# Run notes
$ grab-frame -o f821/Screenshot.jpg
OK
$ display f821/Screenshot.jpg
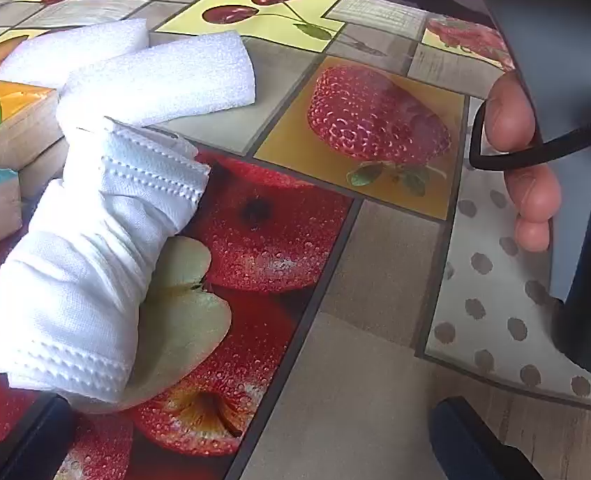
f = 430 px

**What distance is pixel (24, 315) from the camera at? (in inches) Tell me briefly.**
Roughly 3.4 inches.

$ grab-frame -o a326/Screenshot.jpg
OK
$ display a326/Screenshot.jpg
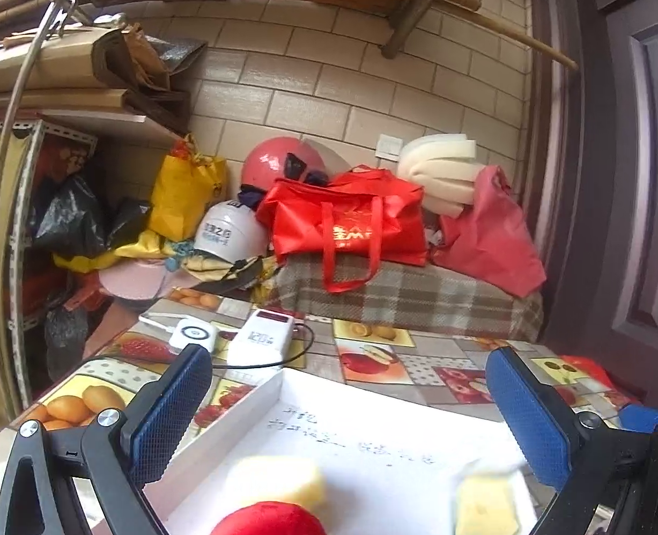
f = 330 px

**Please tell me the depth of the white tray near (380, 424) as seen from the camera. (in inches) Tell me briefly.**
Estimated at 12.3 inches.

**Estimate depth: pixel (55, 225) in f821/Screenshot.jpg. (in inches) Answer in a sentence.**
It's roughly 4.2 inches from the lens.

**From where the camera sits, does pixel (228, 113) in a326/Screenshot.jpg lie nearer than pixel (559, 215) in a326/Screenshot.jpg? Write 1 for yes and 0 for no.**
0

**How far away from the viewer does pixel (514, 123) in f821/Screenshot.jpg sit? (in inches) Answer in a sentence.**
That's 3.7 inches.

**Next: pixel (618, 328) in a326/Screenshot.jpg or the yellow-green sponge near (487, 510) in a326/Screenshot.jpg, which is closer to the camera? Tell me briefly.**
The yellow-green sponge near (487, 510) in a326/Screenshot.jpg, I think.

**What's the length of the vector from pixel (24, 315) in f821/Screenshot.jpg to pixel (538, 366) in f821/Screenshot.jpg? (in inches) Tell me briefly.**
~6.0 inches

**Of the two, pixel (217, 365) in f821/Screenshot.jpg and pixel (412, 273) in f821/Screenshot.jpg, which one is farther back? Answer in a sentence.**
My answer is pixel (412, 273) in f821/Screenshot.jpg.

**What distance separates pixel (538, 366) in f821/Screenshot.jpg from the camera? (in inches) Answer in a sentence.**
It's roughly 4.8 inches from the lens.

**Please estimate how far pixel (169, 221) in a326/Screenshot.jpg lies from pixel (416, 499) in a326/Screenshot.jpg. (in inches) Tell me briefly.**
Best guess: 33.2 inches.

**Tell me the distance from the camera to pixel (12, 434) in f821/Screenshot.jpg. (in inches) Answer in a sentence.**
It's about 2.9 inches away.

